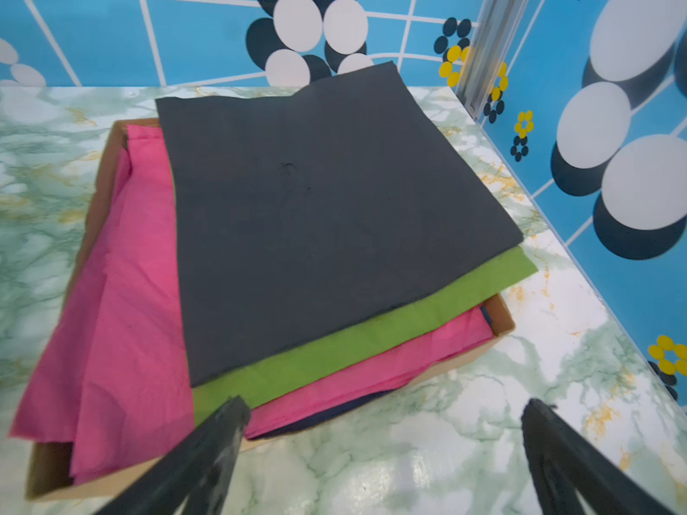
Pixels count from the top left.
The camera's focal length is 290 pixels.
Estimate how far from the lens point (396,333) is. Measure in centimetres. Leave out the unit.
15.8
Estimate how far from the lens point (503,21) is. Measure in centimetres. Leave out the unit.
34.0
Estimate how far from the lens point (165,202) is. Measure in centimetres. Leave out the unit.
20.1
